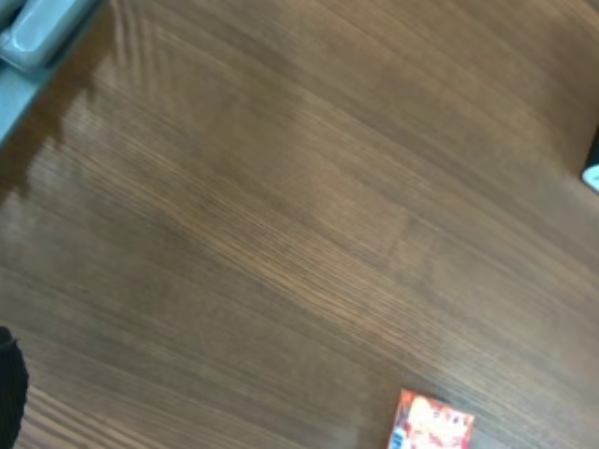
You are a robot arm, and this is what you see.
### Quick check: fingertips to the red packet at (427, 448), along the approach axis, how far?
Around 8.9 inches.

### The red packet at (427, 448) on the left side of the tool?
No.

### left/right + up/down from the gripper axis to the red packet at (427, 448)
Right 3.1 inches, down 12.6 inches.

